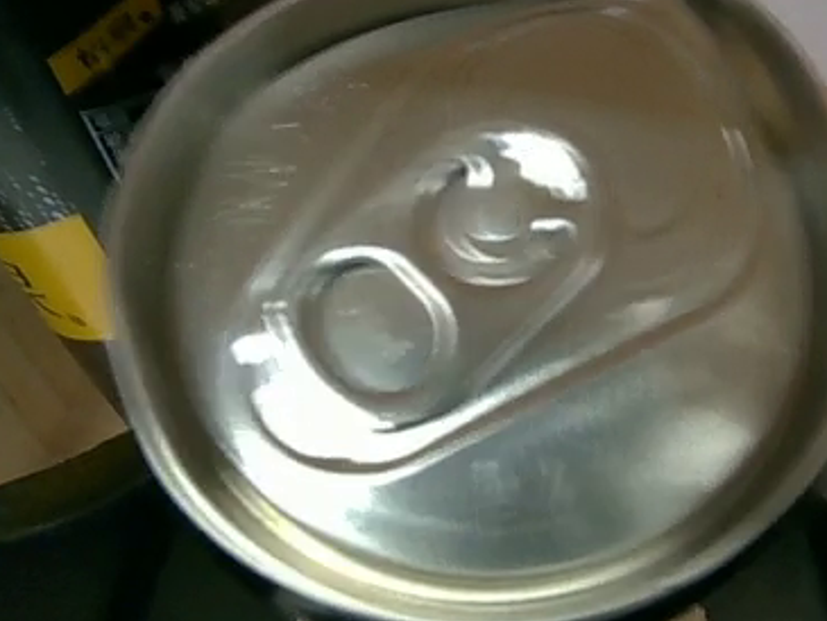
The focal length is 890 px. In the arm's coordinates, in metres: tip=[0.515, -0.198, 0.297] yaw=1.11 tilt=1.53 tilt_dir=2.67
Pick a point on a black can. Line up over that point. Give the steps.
Black can: at (483, 286)
Going straight down, the gripper lands at: (511, 351)
Offset right in the picture ≈ -0.005 m
Offset up in the picture ≈ -0.030 m, ignoring height (the point only appears above the landing spot because of the viewpoint)
Picture right, in the arm's axes = (cos(yaw), sin(yaw)) = (cos(1.11), sin(1.11)) = (0.445, 0.896)
Picture up, in the arm's axes = (-sin(yaw), cos(yaw)) = (-0.896, 0.445)
Move = offset right · picture right + offset up · picture up = -0.005 · (0.445, 0.896) + (-0.030) · (-0.896, 0.445) = (0.025, -0.018) m
Goal = tip + move = (0.515, -0.198) + (0.025, -0.018) = (0.540, -0.216) m
Length of the move = √(0.025² + (-0.018)²) = 0.031 m
Lined up already (within 0.02 m)? 0.031 ≥ 0.02, so no
